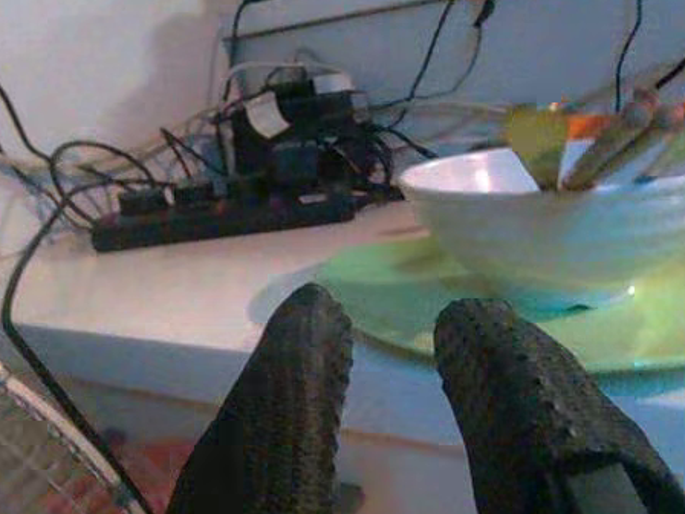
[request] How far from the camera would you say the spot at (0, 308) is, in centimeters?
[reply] ~42.1 cm
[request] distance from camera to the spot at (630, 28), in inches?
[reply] ~24.8 in
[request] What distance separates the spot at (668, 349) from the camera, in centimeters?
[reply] ~23.9 cm
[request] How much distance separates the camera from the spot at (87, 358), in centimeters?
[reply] ~37.5 cm
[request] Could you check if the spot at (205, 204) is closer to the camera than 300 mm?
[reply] nope
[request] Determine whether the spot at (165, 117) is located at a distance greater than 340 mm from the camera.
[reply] yep
